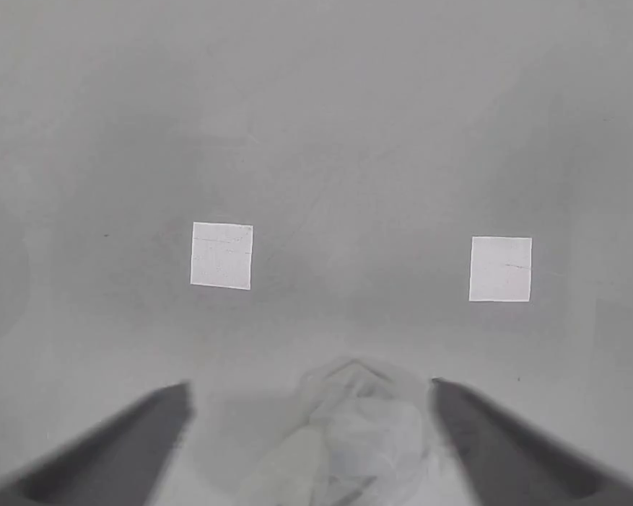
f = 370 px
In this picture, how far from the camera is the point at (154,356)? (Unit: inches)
Around 7.6 in.
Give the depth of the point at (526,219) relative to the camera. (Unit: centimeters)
17.1 cm or so.
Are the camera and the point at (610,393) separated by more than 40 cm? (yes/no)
No
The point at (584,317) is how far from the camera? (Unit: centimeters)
I'd say 17.2 cm.
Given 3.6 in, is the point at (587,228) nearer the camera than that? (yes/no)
No
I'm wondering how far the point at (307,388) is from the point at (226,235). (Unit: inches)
Approximately 3.4 in.
